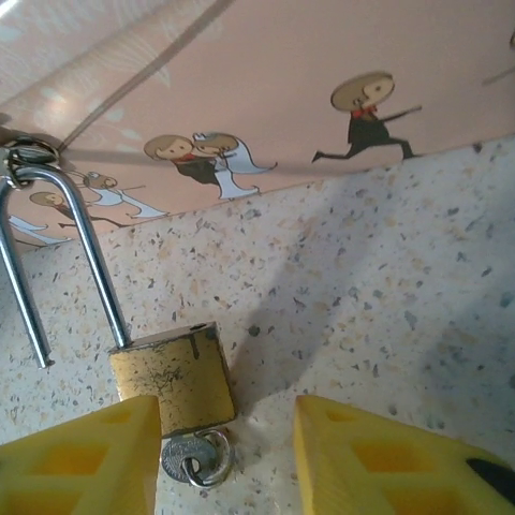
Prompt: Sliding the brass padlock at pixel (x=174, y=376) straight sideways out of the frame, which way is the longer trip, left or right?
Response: right

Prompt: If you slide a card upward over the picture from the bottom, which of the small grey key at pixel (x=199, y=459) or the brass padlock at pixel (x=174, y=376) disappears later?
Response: the brass padlock

